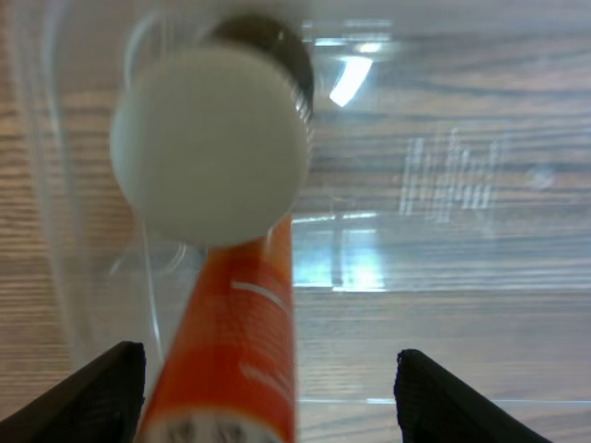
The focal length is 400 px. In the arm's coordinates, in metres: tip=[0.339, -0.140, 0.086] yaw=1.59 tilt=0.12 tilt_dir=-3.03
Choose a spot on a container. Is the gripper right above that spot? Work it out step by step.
Container: at (477, 213)
Going straight down, the gripper lands at: (269, 228)
Error right in the image ≈ 0.094 m
Error up in the image ≈ 0.009 m
Image right, in the arm's axes = (cos(yaw), sin(yaw)) = (cos(1.59), sin(1.59)) = (-0.019, 1.000)
Image up, in the arm's axes = (-sin(yaw), cos(yaw)) = (-1.000, -0.019)
Move = error right · image right + error up · image up = 0.094 · (-0.019, 1.000) + 0.009 · (-1.000, -0.019) = (-0.011, 0.094) m
Goal = tip + move = (0.339, -0.140) + (-0.011, 0.094) = (0.328, -0.046) m
Length of the move = √((-0.011)² + 0.094²) = 0.095 m
Lined up (within 0.02 m)? 0.095 ≥ 0.02, so no
